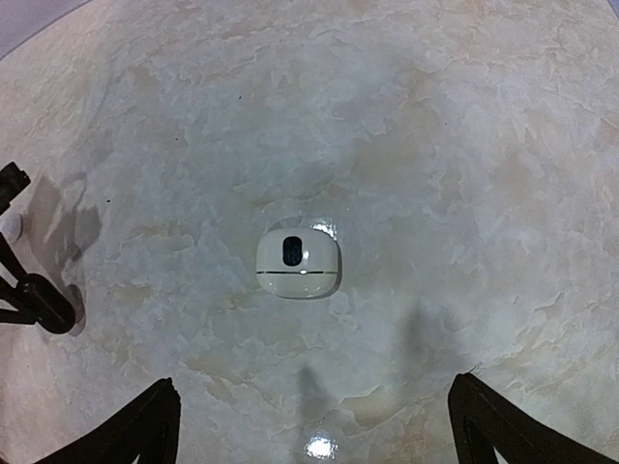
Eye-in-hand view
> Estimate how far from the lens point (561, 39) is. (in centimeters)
About 21.9 centimeters.
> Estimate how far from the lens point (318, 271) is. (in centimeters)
About 20.2 centimeters.
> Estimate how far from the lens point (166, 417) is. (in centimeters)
About 8.3 centimeters.
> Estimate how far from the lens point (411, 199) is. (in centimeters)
About 22.1 centimeters.
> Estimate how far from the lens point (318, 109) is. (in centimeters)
About 24.5 centimeters.
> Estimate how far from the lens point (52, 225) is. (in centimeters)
About 27.8 centimeters.
